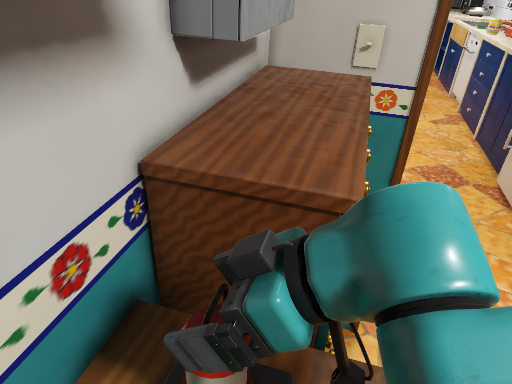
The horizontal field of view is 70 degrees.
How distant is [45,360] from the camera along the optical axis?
42.3 centimetres

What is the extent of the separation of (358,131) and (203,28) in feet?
1.050

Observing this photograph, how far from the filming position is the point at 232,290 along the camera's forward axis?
0.291 metres

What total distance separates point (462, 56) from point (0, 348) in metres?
5.697

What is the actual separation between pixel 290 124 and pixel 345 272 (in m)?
0.472

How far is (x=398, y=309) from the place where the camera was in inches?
8.43

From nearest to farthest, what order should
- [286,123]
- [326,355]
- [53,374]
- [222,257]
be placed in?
[222,257], [53,374], [326,355], [286,123]

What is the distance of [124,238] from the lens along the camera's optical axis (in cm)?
53.8

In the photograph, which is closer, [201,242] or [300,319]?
[300,319]

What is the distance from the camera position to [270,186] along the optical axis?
0.482 metres

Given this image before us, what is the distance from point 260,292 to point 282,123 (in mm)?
463

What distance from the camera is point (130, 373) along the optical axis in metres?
0.498

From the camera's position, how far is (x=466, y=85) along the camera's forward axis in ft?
14.284

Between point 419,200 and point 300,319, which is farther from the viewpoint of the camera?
point 300,319

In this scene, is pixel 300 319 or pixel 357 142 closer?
pixel 300 319

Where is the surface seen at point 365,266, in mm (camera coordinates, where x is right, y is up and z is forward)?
(69, -47, 229)

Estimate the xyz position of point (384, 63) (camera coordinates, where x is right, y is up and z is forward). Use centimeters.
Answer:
(38.1, 38.1, 107.7)

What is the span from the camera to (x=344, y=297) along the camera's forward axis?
0.244 metres

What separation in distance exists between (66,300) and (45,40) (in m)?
0.292

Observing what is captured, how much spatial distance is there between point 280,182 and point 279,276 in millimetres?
229

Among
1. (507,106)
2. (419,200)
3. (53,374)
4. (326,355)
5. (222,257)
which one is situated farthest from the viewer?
(507,106)

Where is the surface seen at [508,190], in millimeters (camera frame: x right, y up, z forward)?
(1841, 11, 2648)

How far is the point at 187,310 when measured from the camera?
2.192ft
